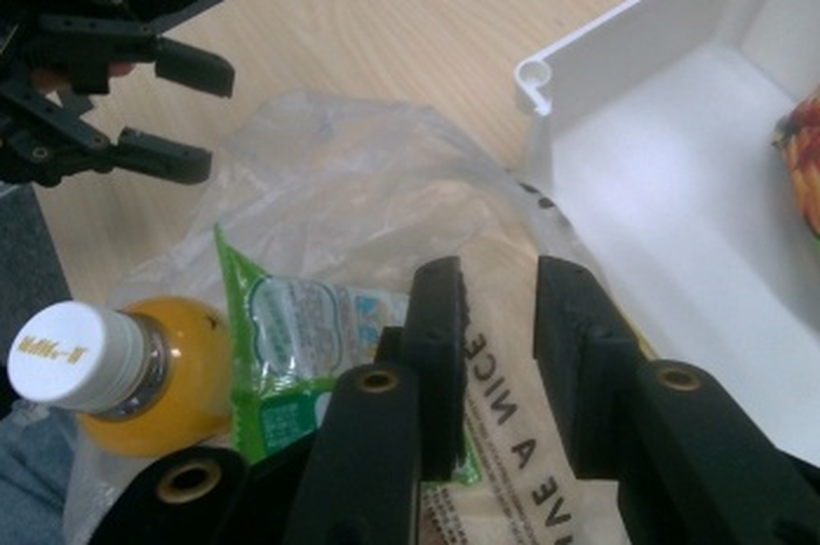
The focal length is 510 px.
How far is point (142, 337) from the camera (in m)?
0.160
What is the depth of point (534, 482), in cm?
26.6
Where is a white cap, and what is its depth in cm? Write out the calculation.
Location: (78, 355)
Opposite edges: (66, 408), (89, 305)
Apparent span = √((89 − 66)² + (408 − 305)²) = 106 px
Actual span ≈ 3.0 cm
Depth = focal length × actual span ÷ apparent span = 510 × 3.0 ÷ 106 = 14.4 cm
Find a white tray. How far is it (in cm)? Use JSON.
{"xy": [659, 92], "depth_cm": 34.5}
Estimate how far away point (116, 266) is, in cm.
34.1
